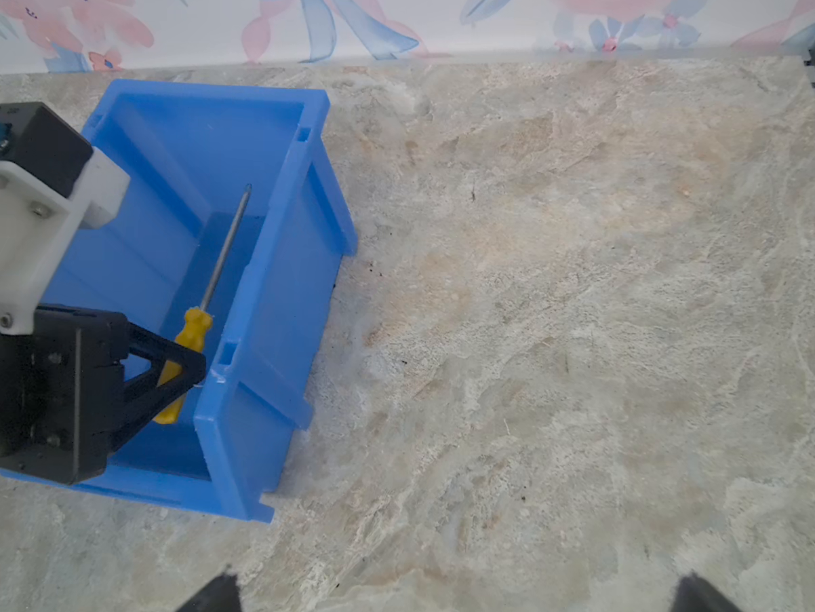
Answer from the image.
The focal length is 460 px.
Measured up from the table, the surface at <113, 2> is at 4.7 centimeters.
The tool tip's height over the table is 20.3 centimeters.
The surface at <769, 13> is 1.8 centimeters above the table.
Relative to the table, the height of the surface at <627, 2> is 2.9 centimeters.
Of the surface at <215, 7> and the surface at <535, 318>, the surface at <535, 318> is lower.
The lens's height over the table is 31.1 centimeters.
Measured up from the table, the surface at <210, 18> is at 2.9 centimeters.
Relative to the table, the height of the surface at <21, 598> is 0.0 centimeters.
